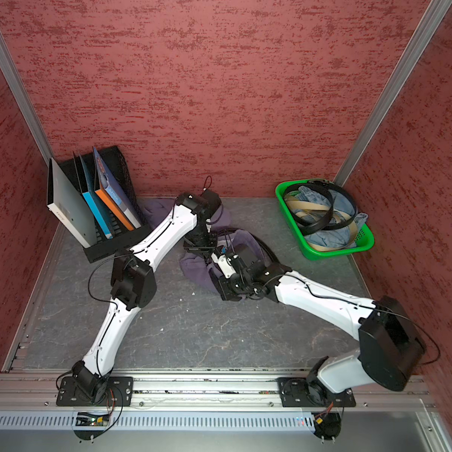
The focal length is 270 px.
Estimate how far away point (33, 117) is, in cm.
94.2
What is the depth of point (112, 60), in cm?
82.0
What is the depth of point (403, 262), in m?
0.85
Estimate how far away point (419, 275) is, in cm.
79.2
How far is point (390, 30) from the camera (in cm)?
76.5
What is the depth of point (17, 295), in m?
0.91
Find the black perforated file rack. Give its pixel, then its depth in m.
(110, 210), 0.914 m
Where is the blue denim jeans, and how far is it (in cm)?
(336, 209), 103.3 cm
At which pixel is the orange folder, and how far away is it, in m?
(109, 205), 0.894 m
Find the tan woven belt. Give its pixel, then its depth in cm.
(293, 201), 114.3 cm
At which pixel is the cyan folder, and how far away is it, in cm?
(87, 188), 83.1 cm
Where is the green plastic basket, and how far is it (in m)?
(323, 221), 0.977 m
